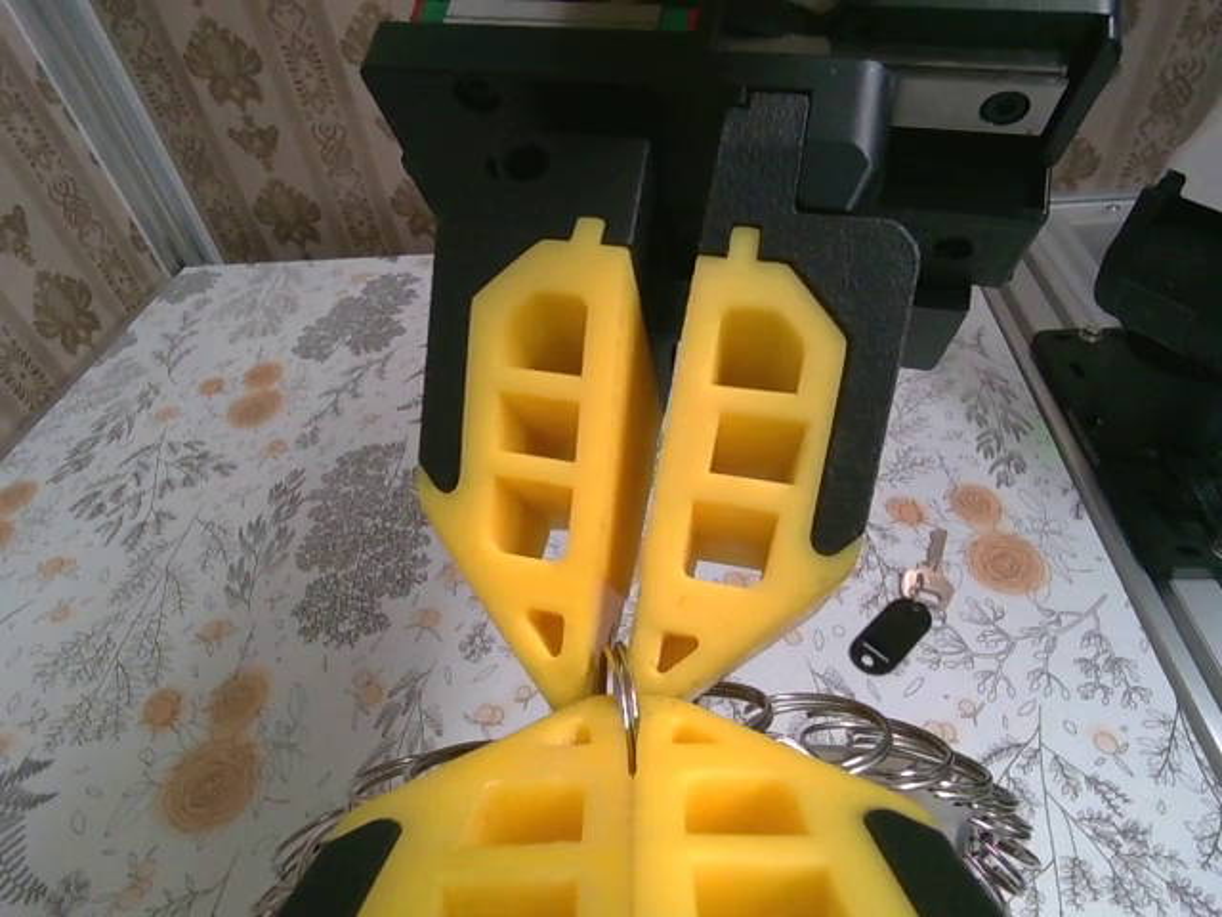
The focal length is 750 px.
Query: Would you mind estimating how wide the black tag at pixel 888,639 is in millimetres?
Result: 21 mm
